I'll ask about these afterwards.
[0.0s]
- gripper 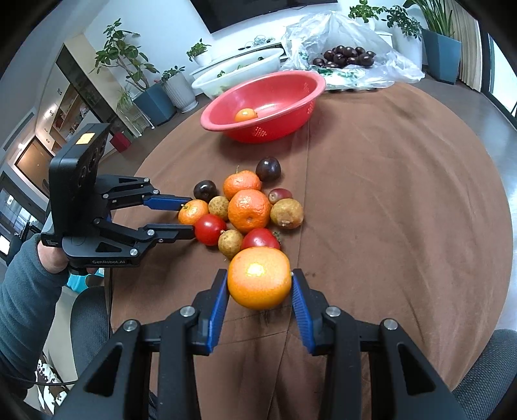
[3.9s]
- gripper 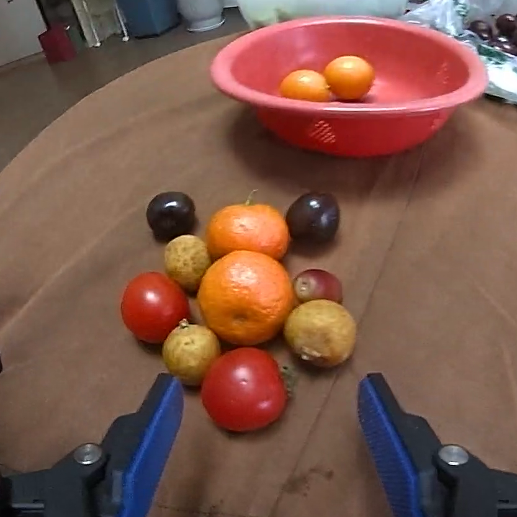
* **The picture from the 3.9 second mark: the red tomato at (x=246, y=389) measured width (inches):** 1.3
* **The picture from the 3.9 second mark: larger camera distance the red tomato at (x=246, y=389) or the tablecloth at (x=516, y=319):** tablecloth
